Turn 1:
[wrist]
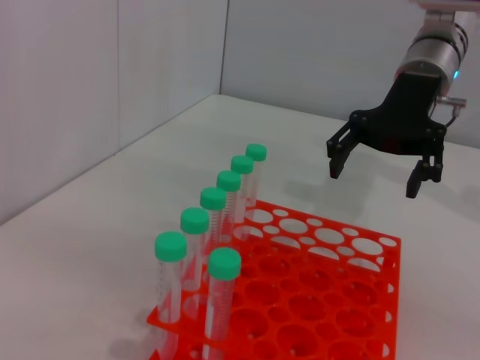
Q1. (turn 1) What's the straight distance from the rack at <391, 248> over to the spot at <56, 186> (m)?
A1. 0.392 m

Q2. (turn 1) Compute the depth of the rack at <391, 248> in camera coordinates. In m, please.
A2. 0.441 m

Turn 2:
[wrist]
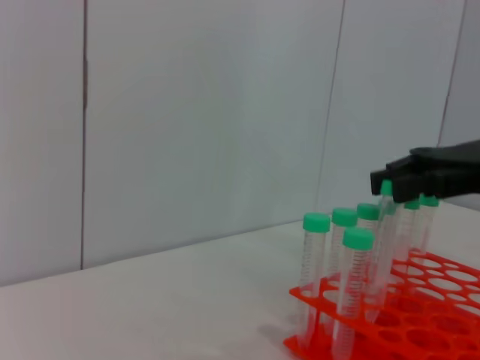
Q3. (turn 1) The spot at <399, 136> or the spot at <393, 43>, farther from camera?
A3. The spot at <393, 43>

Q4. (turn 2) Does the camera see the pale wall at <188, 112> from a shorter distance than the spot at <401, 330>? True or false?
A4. False

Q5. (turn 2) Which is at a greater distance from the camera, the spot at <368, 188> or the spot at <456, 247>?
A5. The spot at <368, 188>

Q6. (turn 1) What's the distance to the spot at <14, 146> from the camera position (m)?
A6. 0.476 m

